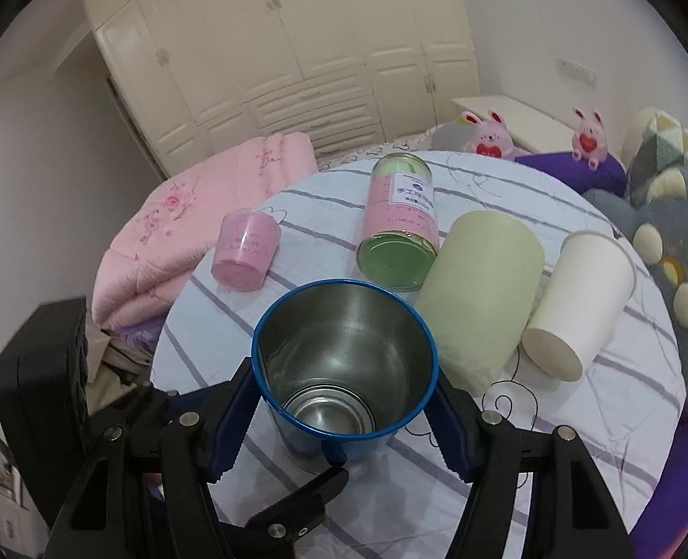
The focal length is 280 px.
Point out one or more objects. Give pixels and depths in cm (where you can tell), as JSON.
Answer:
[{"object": "folded pink quilt", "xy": [169, 234], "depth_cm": 80.2}, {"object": "white side table", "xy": [517, 115], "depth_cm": 101.8}, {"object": "grey plush toy", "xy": [664, 252]}]

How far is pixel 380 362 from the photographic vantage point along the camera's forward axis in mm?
133

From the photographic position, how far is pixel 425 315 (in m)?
0.15

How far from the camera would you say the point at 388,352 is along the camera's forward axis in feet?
0.43

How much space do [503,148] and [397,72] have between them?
1429 millimetres

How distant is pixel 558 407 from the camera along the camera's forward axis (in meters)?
0.13

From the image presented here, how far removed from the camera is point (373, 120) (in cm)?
169.1

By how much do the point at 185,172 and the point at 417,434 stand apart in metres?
1.58

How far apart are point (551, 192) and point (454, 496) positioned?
333 mm

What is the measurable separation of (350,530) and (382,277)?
7.40 inches

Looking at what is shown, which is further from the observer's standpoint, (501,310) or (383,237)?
(383,237)

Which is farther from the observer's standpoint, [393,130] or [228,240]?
[393,130]

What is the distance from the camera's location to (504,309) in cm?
13.7

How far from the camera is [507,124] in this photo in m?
0.95

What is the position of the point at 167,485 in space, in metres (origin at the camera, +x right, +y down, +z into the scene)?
(-0.041, 0.047, 0.043)

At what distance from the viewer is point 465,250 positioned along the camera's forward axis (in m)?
0.16

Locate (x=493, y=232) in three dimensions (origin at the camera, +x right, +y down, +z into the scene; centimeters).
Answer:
(9.3, -3.0, 15.7)

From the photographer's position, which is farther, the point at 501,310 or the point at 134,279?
the point at 134,279
